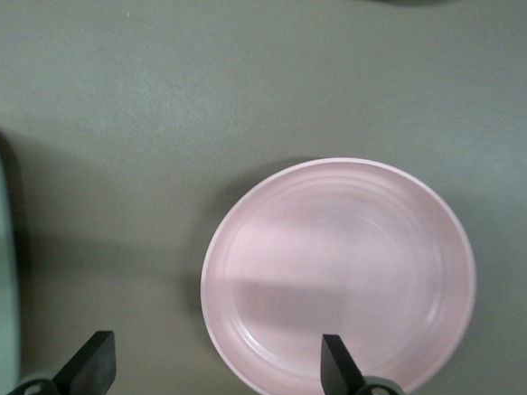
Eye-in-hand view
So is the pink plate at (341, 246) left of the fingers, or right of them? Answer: right
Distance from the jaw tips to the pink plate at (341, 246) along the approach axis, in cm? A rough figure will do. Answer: 11
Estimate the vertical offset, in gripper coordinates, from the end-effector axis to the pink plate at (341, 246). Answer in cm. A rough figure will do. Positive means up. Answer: 3
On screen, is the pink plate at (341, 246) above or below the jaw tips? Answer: above
